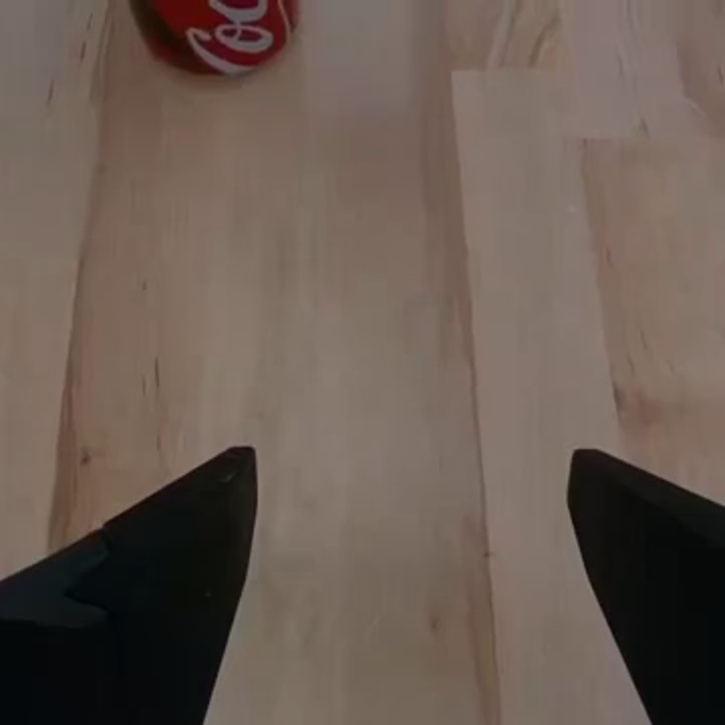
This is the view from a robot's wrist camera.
Alignment to the red can, two components please: lateral and vertical. Report lengths in cm. A rough figure will do. Number only. Count right and down as positive.

[-6, -9]

If the gripper moves 8 cm in the direction it points, is it still short of the red can, or not?

yes

